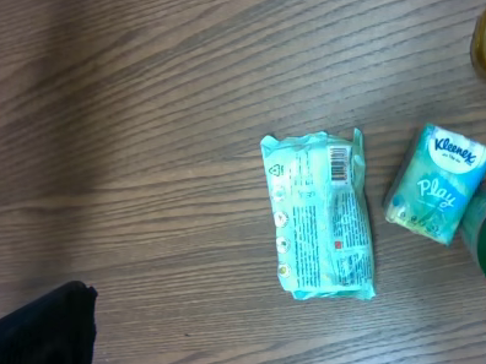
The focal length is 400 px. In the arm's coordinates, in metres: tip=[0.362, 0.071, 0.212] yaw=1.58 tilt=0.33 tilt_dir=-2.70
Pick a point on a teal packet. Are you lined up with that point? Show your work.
Teal packet: pixel (314, 162)
Spot straight below the gripper: (341, 173)
Error right in the picture ≈ -0.020 m
Error up in the picture ≈ 0.007 m
Picture right, in the arm's axes = (cos(yaw), sin(yaw)) = (cos(1.58), sin(1.58)) = (-0.009, 1.000)
Picture up, in the arm's axes = (-sin(yaw), cos(yaw)) = (-1.000, -0.009)
Move = error right · picture right + error up · picture up = -0.020 · (-0.009, 1.000) + 0.007 · (-1.000, -0.009) = (-0.007, -0.020) m
Target = tip + move = (0.362, 0.071) + (-0.007, -0.020) = (0.355, 0.051) m
Length of the move = √((-0.007)² + (-0.020)²) = 0.021 m
Lined up (within 0.02 m)? 0.021 ≥ 0.02, so no
